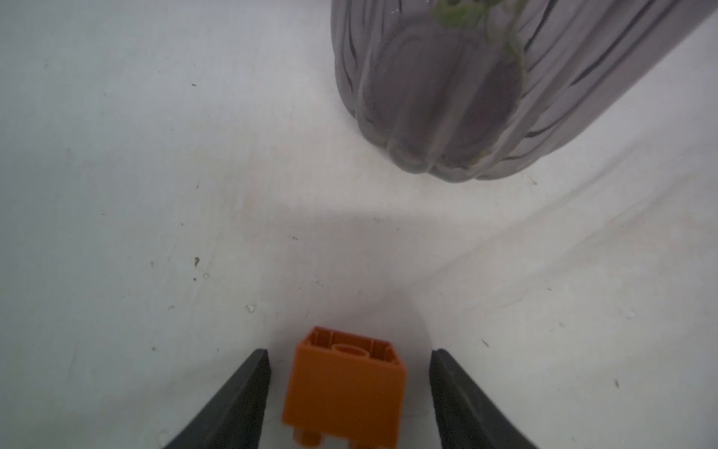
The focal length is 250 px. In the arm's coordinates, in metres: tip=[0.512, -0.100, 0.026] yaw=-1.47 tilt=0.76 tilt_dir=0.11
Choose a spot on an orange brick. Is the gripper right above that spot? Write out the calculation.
Orange brick: pixel (343, 385)
Where the gripper would land: (353, 363)
Error right in the image ≈ -0.003 m
Error up in the image ≈ -0.001 m
Image right, in the arm's axes = (cos(yaw), sin(yaw)) = (cos(-1.47), sin(-1.47)) = (0.101, -0.995)
Image up, in the arm's axes = (-sin(yaw), cos(yaw)) = (0.995, 0.101)
Move = error right * image right + error up * image up = -0.003 * (0.101, -0.995) + (-0.001) * (0.995, 0.101) = (-0.001, 0.003) m
Target = tip + move = (0.512, -0.100) + (-0.001, 0.003) = (0.511, -0.097) m
Length of the move = sqrt((-0.001)^2 + 0.003^2) = 0.003 m
Lined up (within 0.02 m)? 0.003 < 0.02, so yes
